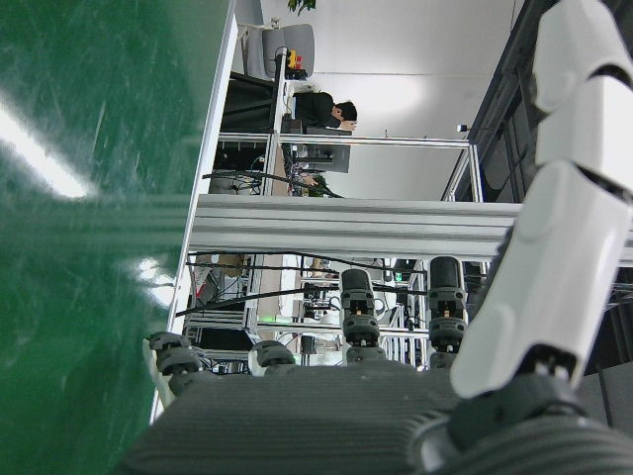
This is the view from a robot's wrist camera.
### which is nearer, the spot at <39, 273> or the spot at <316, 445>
In the comparison between the spot at <39, 273> and the spot at <316, 445>, the closer to the camera is the spot at <316, 445>.

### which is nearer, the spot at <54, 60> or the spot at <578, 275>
In the comparison between the spot at <54, 60> and the spot at <578, 275>, the closer to the camera is the spot at <578, 275>.

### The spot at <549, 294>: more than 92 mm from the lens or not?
Yep

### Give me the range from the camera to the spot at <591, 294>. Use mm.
The spot at <591, 294> lies at roughly 129 mm from the camera.

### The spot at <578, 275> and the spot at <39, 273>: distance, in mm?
The 3D distance between the spot at <578, 275> and the spot at <39, 273> comes to 176 mm.

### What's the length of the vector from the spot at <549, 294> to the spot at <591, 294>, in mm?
Between the spot at <549, 294> and the spot at <591, 294>, the distance is 12 mm.

